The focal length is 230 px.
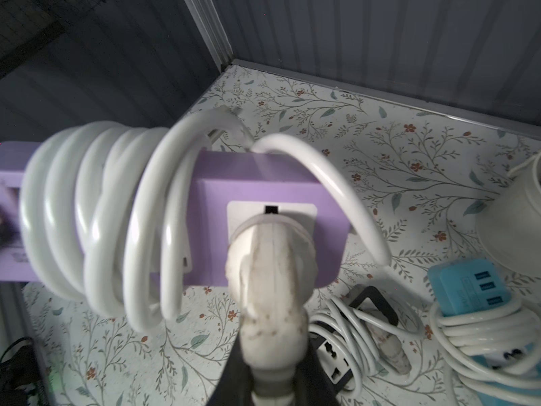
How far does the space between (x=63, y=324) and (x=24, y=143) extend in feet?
1.594

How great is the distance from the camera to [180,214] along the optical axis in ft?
0.247

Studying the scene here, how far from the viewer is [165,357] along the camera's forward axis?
0.343 metres

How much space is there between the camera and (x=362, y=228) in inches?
2.91

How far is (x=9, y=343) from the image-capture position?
1.448 feet

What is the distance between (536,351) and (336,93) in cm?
44.3

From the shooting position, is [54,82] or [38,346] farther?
[54,82]

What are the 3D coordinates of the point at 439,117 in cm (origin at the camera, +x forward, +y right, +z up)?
(37.2, 28.4, 13.5)

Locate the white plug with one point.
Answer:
[271,277]

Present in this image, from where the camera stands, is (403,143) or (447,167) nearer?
(447,167)

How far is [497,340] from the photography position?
0.185 meters

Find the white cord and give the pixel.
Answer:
(77, 218)

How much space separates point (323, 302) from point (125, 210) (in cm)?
29.1

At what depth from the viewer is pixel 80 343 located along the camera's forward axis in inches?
15.67

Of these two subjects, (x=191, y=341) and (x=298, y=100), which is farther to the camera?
(x=298, y=100)

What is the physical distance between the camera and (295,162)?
0.092 m

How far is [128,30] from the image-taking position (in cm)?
50.7

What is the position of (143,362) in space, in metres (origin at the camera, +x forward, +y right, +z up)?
(0.350, -0.191, -0.224)

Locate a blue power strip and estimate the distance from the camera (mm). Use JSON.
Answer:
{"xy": [471, 291], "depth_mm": 212}

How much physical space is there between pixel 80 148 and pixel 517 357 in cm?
33.6
